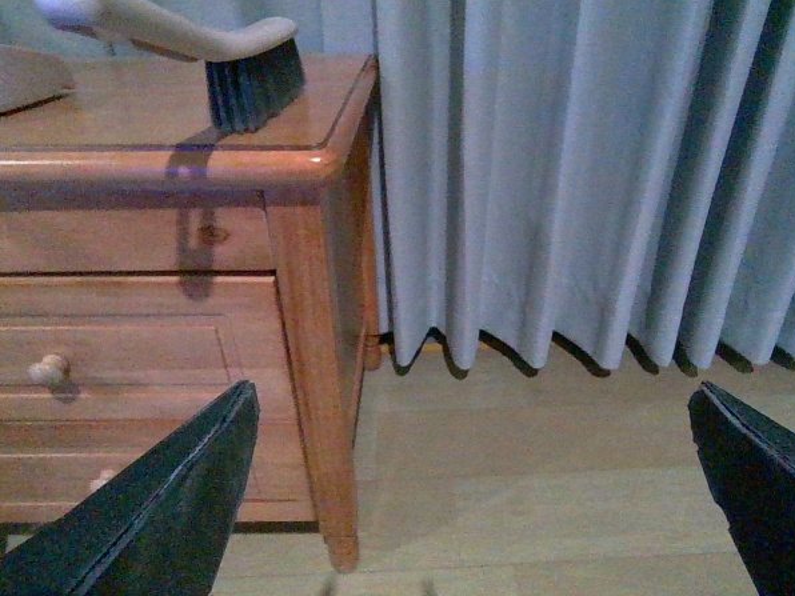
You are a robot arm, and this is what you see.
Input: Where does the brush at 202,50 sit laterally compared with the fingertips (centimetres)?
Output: Roughly 15.1 centimetres to the left for the brush at 202,50.
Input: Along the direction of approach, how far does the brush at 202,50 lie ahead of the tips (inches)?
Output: Close to 11.2 inches.
